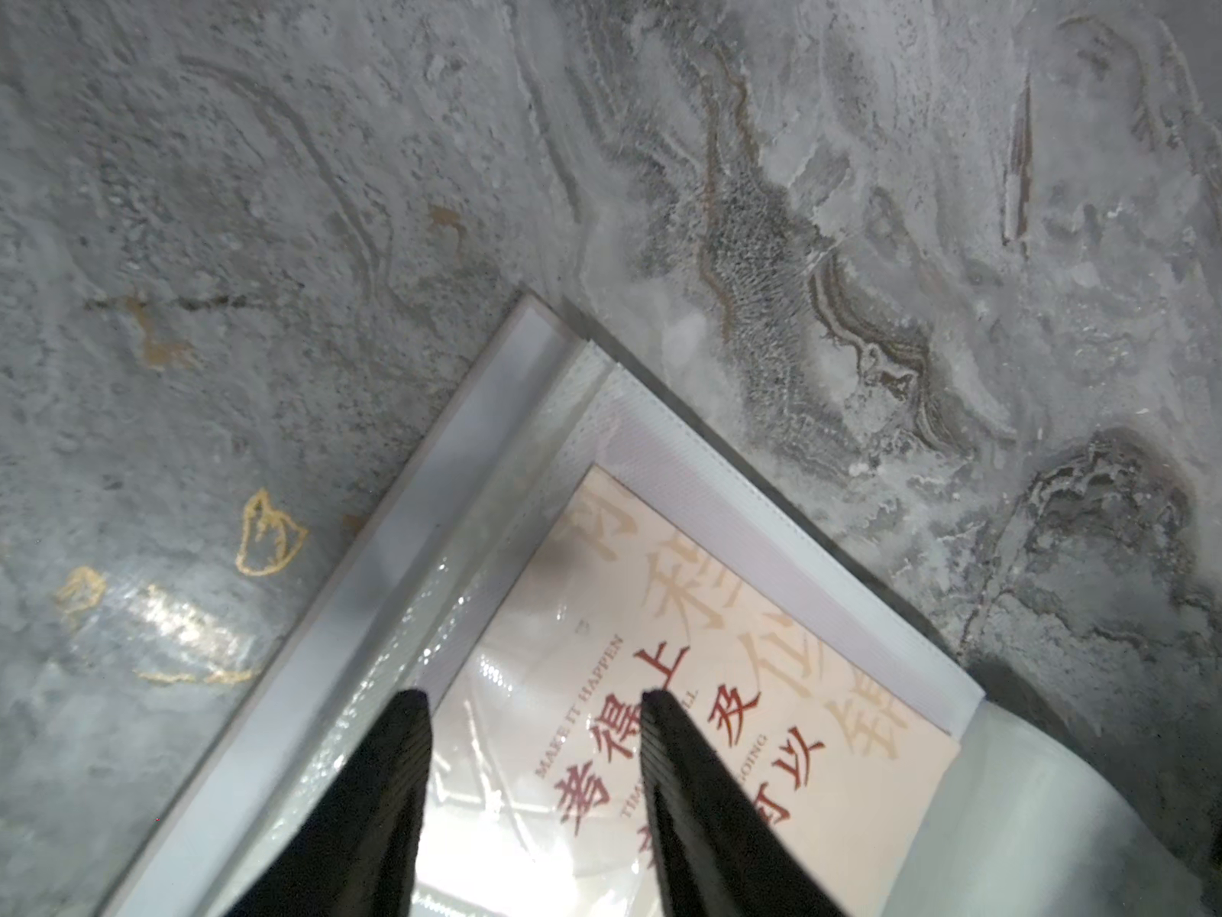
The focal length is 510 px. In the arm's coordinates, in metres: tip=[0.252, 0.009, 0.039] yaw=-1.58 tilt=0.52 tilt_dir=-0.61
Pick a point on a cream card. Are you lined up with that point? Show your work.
Cream card: at (624, 613)
Going straight down, the gripper lands at: (510, 669)
Error right in the picture ~ 0.028 m
Error up in the picture ~ 0.009 m
Picture right, in the arm's axes = (cos(yaw), sin(yaw)) = (cos(-1.58), sin(-1.58)) = (-0.009, -1.000)
Picture up, in the arm's axes = (-sin(yaw), cos(yaw)) = (1.000, -0.009)
Move = error right * picture right + error up * picture up = 0.028 * (-0.009, -1.000) + 0.009 * (1.000, -0.009) = (0.009, -0.028) m
Target = tip + move = (0.252, 0.009) + (0.009, -0.028) = (0.261, -0.019) m
Distance to move = sqrt(0.009**2 + (-0.028)**2) = 0.029 m
Lined up (within 0.02 m)? 0.029 >= 0.02, so no
